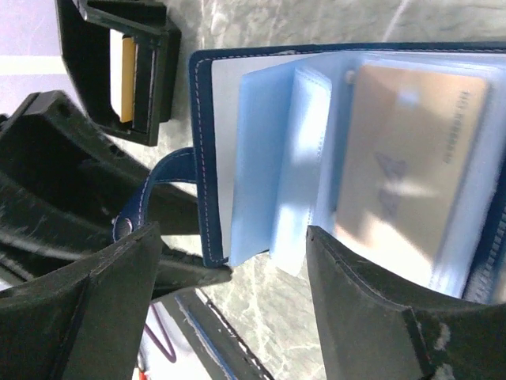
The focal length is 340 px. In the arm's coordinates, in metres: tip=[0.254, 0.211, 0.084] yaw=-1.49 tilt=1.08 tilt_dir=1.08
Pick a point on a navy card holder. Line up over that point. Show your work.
Navy card holder: pixel (208, 150)
Going straight down, the gripper lands at: (279, 217)
Gap right in the image ≈ -0.013 m
Gap up in the image ≈ 0.033 m
Image right, in the arm's axes = (cos(yaw), sin(yaw)) = (cos(-1.49), sin(-1.49)) = (0.081, -0.997)
Image up, in the arm's axes = (-sin(yaw), cos(yaw)) = (0.997, 0.081)
Move = gap right × image right + gap up × image up = -0.013 × (0.081, -0.997) + 0.033 × (0.997, 0.081) = (0.032, 0.016) m
Goal = tip + move = (0.254, 0.211) + (0.032, 0.016) = (0.286, 0.227) m
Length of the move = √(0.032² + 0.016²) = 0.036 m
Lined up already (within 0.02 m)? 0.036 ≥ 0.02, so no
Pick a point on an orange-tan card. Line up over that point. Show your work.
Orange-tan card: pixel (128, 76)
Going straight down, the gripper lands at: (279, 217)
Gap right in the image ≈ -0.210 m
Gap up in the image ≈ 0.054 m
Image right, in the arm's axes = (cos(yaw), sin(yaw)) = (cos(-1.49), sin(-1.49)) = (0.081, -0.997)
Image up, in the arm's axes = (-sin(yaw), cos(yaw)) = (0.997, 0.081)
Move = gap right × image right + gap up × image up = -0.210 × (0.081, -0.997) + 0.054 × (0.997, 0.081) = (0.037, 0.214) m
Goal = tip + move = (0.254, 0.211) + (0.037, 0.214) = (0.291, 0.425) m
Length of the move = √(0.037² + 0.214²) = 0.217 m
Lined up already (within 0.02 m)? 0.217 ≥ 0.02, so no
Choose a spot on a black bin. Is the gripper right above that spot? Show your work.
Black bin: pixel (160, 78)
Going straight down, the gripper lands at: (279, 217)
Gap right in the image ≈ -0.196 m
Gap up in the image ≈ 0.052 m
Image right, in the arm's axes = (cos(yaw), sin(yaw)) = (cos(-1.49), sin(-1.49)) = (0.081, -0.997)
Image up, in the arm's axes = (-sin(yaw), cos(yaw)) = (0.997, 0.081)
Move = gap right × image right + gap up × image up = -0.196 × (0.081, -0.997) + 0.052 × (0.997, 0.081) = (0.036, 0.200) m
Goal = tip + move = (0.254, 0.211) + (0.036, 0.200) = (0.290, 0.411) m
Length of the move = √(0.036² + 0.200²) = 0.203 m
Lined up (within 0.02 m)? 0.203 ≥ 0.02, so no
